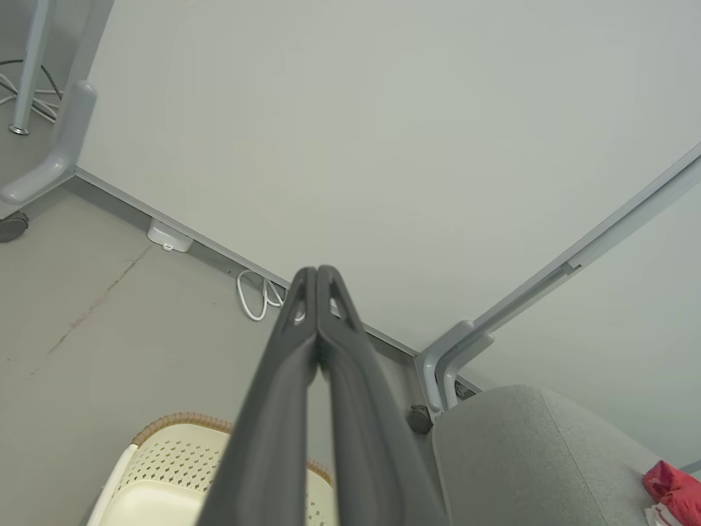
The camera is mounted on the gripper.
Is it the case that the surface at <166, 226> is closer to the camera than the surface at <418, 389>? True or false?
true
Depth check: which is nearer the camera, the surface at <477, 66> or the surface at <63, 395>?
surface at <63, 395>
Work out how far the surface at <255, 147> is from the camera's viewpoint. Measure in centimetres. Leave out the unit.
64.7
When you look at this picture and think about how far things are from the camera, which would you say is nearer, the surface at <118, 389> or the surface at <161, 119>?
surface at <118, 389>
